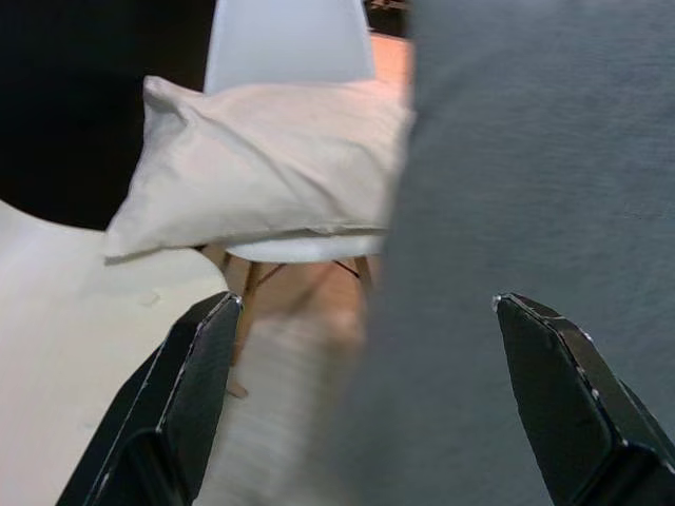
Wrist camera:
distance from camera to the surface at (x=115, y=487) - 6.2 cm
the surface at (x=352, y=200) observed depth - 67.4 cm
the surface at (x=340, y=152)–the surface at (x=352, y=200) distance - 7.7 cm
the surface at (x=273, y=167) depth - 63.8 cm
